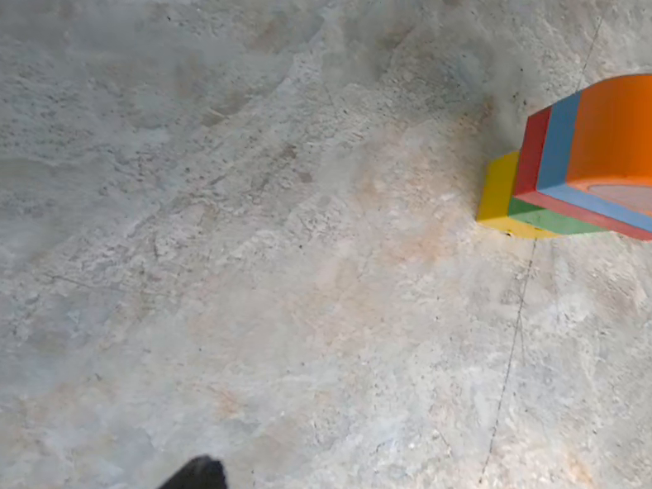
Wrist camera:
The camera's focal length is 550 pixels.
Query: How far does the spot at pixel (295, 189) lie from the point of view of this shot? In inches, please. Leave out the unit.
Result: 10.7
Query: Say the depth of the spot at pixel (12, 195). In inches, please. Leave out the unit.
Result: 10.3
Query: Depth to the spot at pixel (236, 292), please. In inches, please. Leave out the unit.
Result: 10.6
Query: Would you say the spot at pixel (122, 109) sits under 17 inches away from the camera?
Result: Yes
